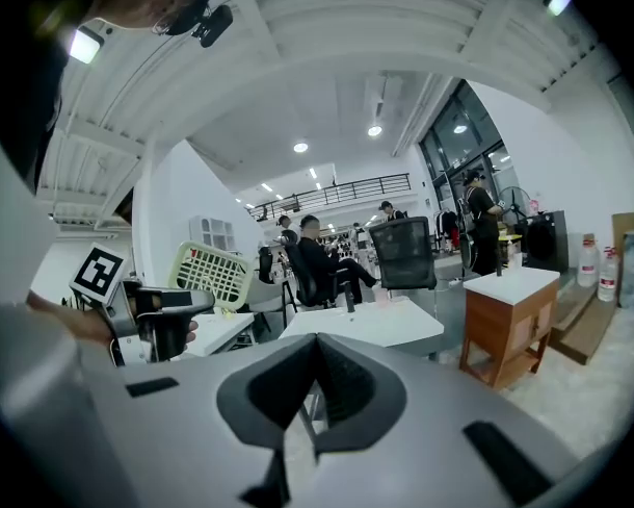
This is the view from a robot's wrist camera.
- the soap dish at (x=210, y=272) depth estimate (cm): 23
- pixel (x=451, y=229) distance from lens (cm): 433
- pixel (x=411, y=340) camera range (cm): 48
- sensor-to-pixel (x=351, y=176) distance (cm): 643
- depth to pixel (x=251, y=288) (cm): 127
